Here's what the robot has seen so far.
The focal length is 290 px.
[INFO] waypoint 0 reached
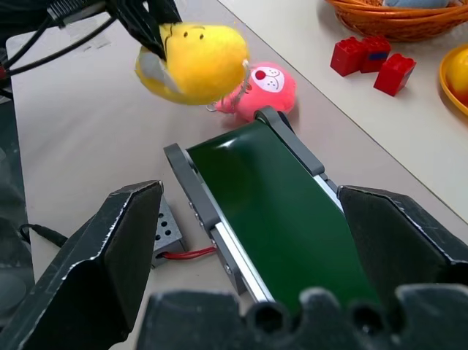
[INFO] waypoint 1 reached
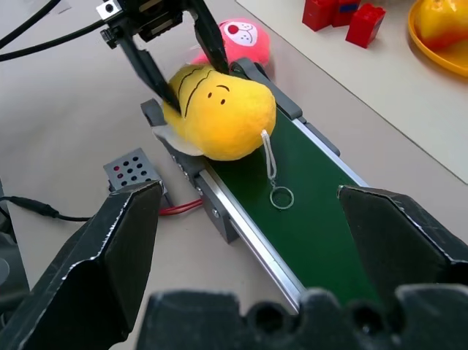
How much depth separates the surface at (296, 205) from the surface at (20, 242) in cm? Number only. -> 6.1
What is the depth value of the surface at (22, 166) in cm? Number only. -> 30.3
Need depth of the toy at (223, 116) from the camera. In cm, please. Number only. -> 17.4
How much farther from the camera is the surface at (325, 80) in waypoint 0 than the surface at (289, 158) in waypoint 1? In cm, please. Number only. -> 18.4
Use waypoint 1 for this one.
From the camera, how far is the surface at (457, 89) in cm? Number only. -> 34.1
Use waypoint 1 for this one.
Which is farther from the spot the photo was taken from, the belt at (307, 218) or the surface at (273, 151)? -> surface at (273, 151)
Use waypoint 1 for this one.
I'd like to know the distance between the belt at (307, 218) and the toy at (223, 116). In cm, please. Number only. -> 8.8
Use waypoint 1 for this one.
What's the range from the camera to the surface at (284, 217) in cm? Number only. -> 19.6
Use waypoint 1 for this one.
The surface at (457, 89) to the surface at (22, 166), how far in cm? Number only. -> 50.0
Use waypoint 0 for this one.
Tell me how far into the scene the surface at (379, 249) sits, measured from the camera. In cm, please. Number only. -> 7.8
